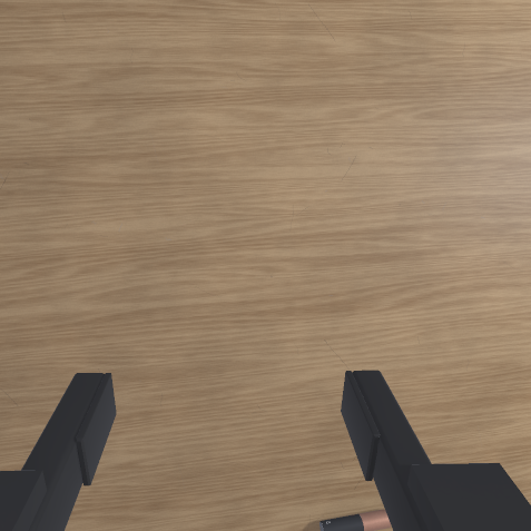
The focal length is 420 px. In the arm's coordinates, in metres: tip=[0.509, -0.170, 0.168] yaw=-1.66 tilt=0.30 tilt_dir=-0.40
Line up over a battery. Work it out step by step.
Battery: at (357, 522)
Where the gripper would land: (211, 315)
Gap right in the image ≈ 0.091 m
Gap up in the image ≈ -0.133 m
Image right, in the arm's axes = (cos(yaw), sin(yaw)) = (cos(-1.66), sin(-1.66)) = (-0.089, -0.996)
Image up, in the arm's axes = (-sin(yaw), cos(yaw)) = (0.996, -0.089)
Move = gap right × image right + gap up × image up = 0.091 × (-0.089, -0.996) + (-0.133) × (0.996, -0.089) = (-0.141, -0.079) m
Goal = tip + move = (0.509, -0.170) + (-0.141, -0.079) = (0.368, -0.249) m
Distance to move = √((-0.141)² + (-0.079)²) = 0.162 m
Lined up before moving (within 0.02 m)? 0.162 ≥ 0.02, so no
